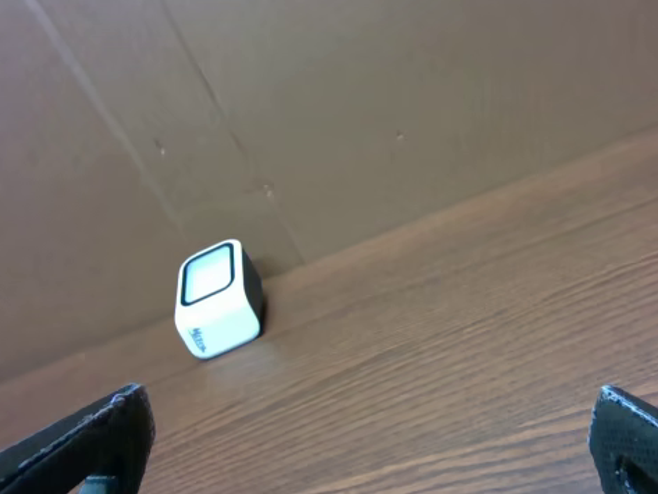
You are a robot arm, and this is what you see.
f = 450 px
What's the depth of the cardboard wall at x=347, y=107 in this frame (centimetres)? 57.5 centimetres
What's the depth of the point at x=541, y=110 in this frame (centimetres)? 55.3 centimetres
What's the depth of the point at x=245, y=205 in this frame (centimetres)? 64.6 centimetres
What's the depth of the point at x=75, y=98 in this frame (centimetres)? 59.9 centimetres
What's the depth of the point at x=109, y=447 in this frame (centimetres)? 8.4 centimetres
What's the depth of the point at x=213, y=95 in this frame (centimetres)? 58.3 centimetres
